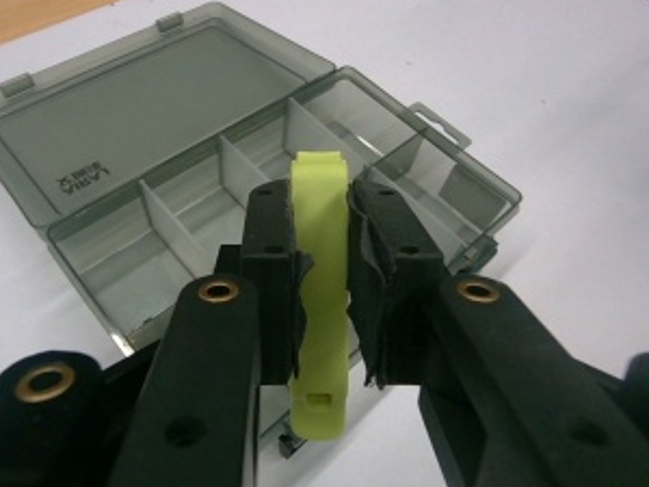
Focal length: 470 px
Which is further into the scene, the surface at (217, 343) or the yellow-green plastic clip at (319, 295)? The yellow-green plastic clip at (319, 295).
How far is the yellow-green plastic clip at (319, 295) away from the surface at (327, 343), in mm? About 10 millimetres.
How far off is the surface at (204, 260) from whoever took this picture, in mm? About 210 millimetres.
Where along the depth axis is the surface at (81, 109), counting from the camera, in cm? About 28.4 centimetres.
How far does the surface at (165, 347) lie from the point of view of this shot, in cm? About 6.2 centimetres.
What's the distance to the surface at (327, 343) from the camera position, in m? About 0.097 metres.
